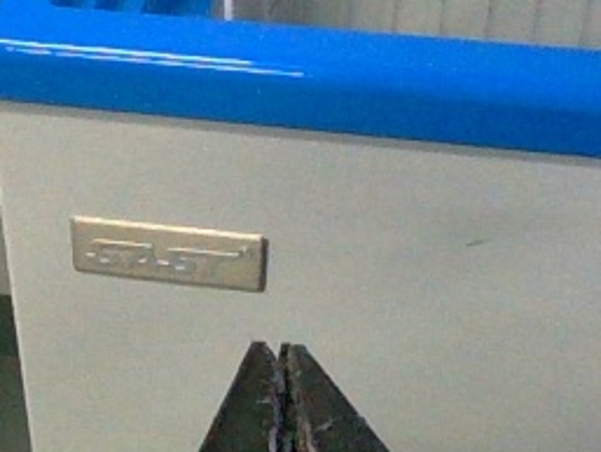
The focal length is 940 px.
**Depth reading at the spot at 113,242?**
13.2 inches

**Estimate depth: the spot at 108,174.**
12.6 inches

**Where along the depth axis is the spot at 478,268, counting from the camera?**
13.0 inches

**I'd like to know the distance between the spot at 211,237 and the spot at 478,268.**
3.6 inches

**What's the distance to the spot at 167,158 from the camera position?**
12.4 inches

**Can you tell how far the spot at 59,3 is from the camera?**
12.5 inches

